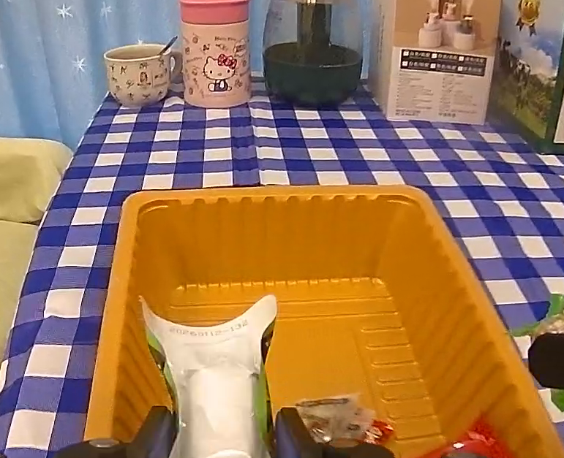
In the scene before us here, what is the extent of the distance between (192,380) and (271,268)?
23.3 centimetres

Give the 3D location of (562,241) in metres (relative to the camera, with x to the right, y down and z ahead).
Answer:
(0.258, 0.006, 0.455)

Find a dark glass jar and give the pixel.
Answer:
(313, 41)

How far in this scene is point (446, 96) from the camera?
25.03 inches

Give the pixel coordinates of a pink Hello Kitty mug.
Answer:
(216, 48)

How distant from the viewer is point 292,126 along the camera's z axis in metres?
0.62

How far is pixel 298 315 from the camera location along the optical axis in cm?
36.6

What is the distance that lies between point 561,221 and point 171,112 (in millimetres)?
453

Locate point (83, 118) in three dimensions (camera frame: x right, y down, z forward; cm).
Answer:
(-39.6, -23.2, 104.6)

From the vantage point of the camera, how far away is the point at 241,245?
37.7cm

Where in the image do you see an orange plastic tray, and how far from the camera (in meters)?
(476,300), 0.294 meters

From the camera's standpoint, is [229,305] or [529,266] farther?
[529,266]

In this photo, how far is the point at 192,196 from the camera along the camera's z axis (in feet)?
1.20

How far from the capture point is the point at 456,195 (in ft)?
1.65

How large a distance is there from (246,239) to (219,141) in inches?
8.93

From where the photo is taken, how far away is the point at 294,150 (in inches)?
22.13

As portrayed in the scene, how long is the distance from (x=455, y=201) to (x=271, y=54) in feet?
1.00

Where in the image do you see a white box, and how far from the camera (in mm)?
(440, 44), 601 mm

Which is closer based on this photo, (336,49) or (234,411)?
(234,411)

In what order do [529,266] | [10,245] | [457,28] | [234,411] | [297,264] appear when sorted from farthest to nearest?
1. [10,245]
2. [457,28]
3. [529,266]
4. [297,264]
5. [234,411]

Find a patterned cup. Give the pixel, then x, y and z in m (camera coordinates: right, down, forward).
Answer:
[140,74], at (-0.169, -0.192, 0.635)

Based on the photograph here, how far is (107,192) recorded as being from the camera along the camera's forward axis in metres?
0.48
